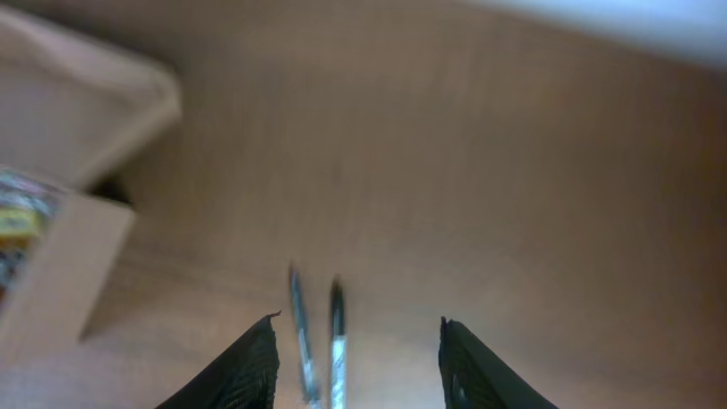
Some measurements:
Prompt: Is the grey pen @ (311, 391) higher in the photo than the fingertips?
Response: No.

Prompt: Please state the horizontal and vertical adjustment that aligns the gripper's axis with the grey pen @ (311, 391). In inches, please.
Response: Left by 1.9 inches; down by 9.4 inches.

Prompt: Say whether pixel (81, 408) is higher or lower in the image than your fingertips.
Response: Lower.

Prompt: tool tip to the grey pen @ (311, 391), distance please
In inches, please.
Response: Approximately 11.7 inches.

